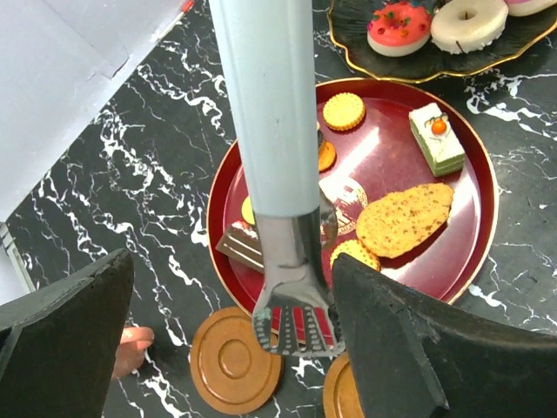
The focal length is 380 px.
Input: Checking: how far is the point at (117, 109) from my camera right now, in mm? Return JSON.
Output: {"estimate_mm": 630}
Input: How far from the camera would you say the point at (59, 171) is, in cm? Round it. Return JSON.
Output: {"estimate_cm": 63}
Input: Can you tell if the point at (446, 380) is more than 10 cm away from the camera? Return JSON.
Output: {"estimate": false}
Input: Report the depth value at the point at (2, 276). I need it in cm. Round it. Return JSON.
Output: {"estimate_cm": 59}
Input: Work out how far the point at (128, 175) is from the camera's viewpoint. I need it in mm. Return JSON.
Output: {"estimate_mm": 564}
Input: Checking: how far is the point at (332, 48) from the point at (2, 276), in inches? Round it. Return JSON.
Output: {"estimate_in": 25}
